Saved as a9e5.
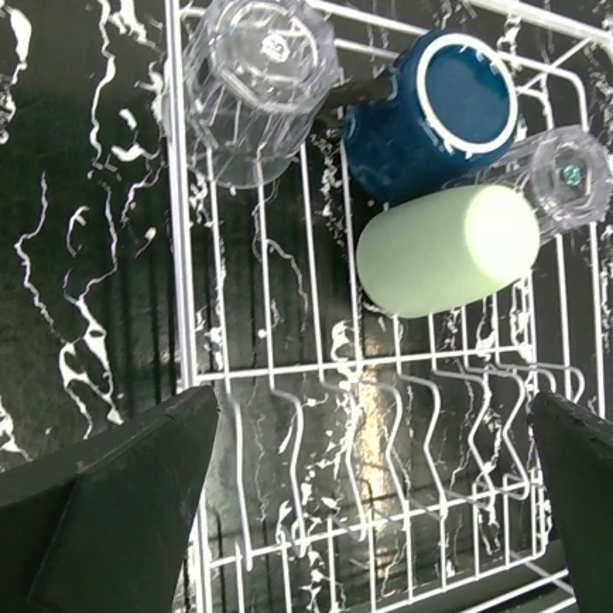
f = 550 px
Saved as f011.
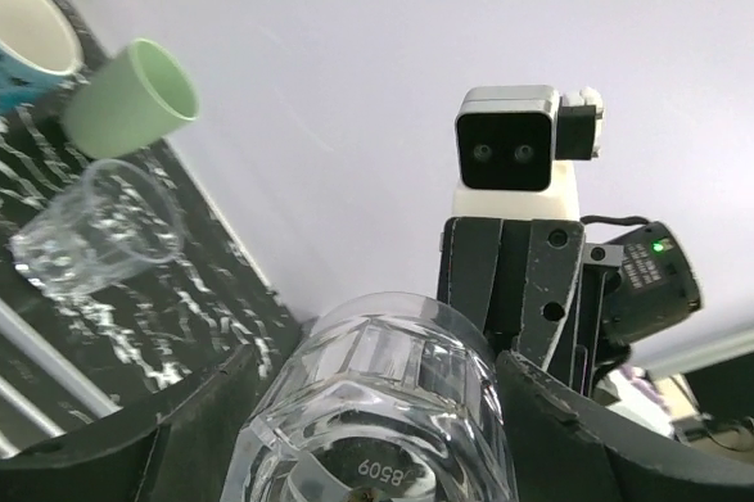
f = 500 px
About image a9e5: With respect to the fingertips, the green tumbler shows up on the right side of the frame.
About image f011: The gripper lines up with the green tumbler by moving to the left.
